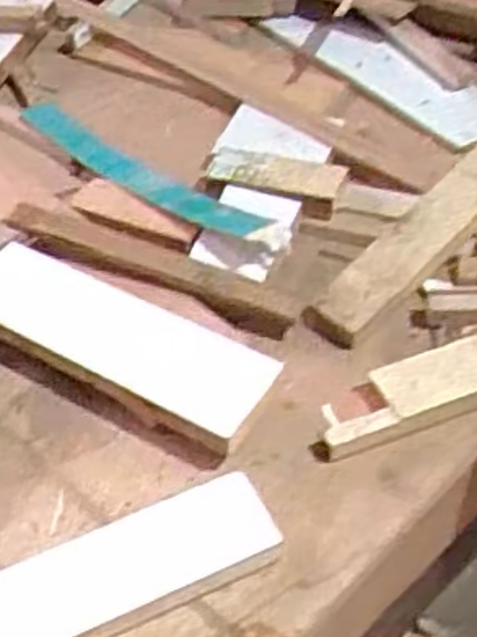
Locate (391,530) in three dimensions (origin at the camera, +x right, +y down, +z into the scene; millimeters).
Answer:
(82, 114, 501)

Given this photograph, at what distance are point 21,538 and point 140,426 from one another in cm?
9.5

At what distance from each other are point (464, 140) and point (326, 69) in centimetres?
15.1

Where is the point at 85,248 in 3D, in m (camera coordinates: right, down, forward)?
(-0.103, -0.047, 0.610)

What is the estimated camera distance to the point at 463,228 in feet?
2.025

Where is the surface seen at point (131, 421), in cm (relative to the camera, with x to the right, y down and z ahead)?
(-6.5, 6.2, 54.7)

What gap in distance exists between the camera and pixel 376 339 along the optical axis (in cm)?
59.0

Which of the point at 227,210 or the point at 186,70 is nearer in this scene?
the point at 227,210

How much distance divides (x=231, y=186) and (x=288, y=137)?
0.075 meters

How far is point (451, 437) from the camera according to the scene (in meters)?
0.536

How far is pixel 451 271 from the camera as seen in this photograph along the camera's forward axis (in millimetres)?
619

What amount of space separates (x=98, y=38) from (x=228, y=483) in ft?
1.623

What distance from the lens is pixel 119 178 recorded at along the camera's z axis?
686mm

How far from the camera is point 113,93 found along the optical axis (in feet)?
2.614

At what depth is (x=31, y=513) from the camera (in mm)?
508

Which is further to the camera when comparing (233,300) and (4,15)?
(4,15)

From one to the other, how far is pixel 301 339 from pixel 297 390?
0.141 feet

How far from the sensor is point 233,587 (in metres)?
0.475

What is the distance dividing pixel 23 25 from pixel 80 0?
8.1cm

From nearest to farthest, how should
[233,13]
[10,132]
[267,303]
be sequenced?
[267,303]
[10,132]
[233,13]

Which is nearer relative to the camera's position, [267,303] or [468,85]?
[267,303]

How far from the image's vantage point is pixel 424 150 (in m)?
0.715

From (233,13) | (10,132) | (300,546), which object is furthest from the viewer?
(233,13)
